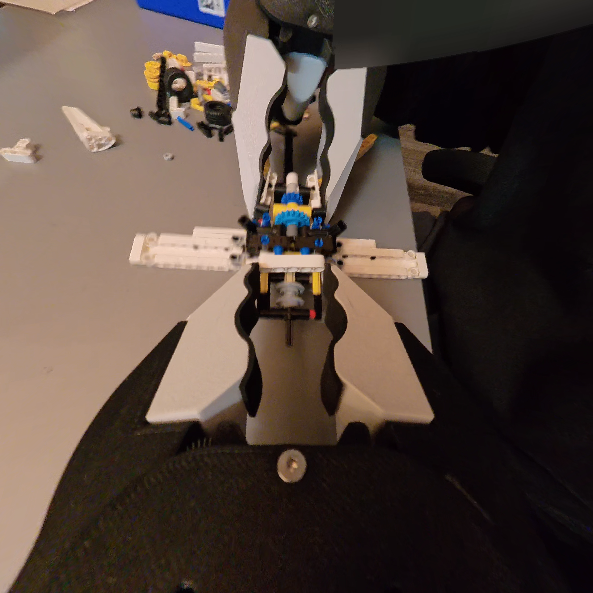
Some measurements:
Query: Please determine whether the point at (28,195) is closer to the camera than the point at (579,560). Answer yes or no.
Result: no
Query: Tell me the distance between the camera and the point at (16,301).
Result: 167 mm
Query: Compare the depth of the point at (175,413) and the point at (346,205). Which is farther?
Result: the point at (346,205)
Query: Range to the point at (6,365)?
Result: 148 mm
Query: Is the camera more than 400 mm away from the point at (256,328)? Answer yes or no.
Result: no
